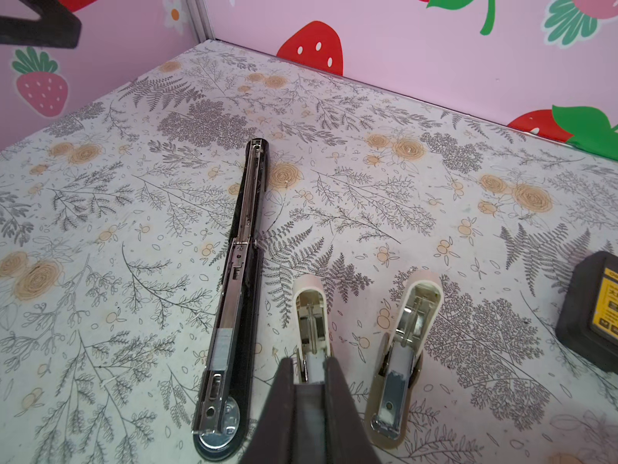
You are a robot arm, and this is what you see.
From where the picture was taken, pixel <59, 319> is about 23.4 cm away.
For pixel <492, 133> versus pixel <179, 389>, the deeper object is pixel <492, 133>.
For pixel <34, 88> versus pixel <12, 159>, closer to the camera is pixel <12, 159>.
